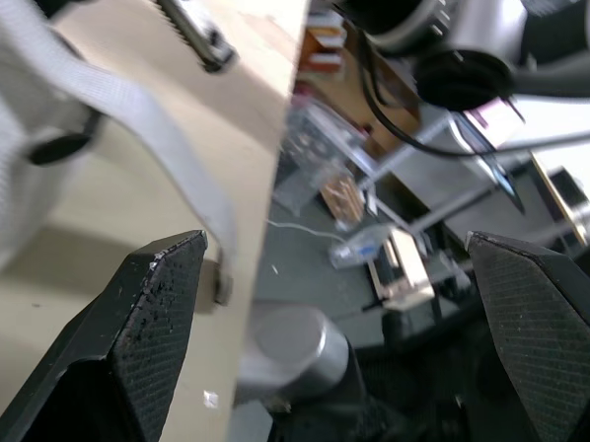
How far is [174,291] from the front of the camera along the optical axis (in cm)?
8.0

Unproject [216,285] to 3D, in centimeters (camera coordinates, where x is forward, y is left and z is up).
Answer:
(14.8, 3.0, -2.4)

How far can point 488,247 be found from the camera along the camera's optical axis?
0.095 metres

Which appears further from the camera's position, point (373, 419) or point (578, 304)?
point (373, 419)

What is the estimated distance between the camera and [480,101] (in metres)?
0.249

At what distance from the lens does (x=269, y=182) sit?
0.226 m

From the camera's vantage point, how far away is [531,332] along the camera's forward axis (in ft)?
0.246

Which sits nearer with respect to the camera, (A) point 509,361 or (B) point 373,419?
(A) point 509,361

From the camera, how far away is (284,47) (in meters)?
0.350

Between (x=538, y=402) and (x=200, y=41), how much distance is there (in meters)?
0.135

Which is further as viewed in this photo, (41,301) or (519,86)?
(519,86)

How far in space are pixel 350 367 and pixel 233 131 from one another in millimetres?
244

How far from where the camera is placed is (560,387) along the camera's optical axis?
0.066 metres

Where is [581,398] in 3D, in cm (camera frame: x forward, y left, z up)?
(6.1, -4.6, -2.8)

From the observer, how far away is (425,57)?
23.3cm

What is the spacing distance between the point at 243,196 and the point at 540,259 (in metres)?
0.147

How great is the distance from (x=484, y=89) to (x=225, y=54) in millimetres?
176

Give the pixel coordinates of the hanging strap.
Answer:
[153,126]
